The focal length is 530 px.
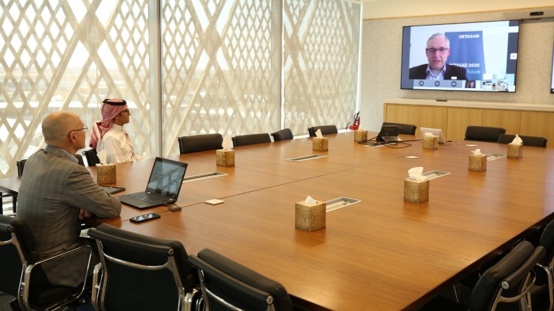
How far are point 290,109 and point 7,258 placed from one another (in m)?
5.93

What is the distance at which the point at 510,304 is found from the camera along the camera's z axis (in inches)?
76.7

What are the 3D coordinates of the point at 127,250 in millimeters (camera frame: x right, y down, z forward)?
(-529, 336, 1896)

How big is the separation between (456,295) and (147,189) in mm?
1729

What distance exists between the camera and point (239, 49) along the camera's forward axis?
703 cm

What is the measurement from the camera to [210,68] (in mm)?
6707

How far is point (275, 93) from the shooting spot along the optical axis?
303 inches

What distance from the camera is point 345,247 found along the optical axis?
2047mm

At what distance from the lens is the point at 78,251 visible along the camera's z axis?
2.40 m

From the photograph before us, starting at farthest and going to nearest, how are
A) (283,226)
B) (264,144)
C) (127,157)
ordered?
1. (264,144)
2. (127,157)
3. (283,226)

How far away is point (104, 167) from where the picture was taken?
3.14m

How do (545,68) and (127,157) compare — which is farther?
(545,68)

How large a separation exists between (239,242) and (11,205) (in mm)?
3937

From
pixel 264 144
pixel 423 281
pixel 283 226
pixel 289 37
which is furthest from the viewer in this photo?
pixel 289 37

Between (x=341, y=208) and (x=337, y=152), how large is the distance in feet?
6.35

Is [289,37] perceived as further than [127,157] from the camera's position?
Yes

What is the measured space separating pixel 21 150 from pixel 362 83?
5765 mm

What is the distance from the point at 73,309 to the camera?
2650 millimetres

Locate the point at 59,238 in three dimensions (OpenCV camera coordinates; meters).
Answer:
(-0.98, 0.37, 2.41)

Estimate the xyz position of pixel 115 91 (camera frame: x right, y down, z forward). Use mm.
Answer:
(-1742, -686, 5762)

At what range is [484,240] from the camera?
2158 millimetres

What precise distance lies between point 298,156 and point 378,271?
8.12ft
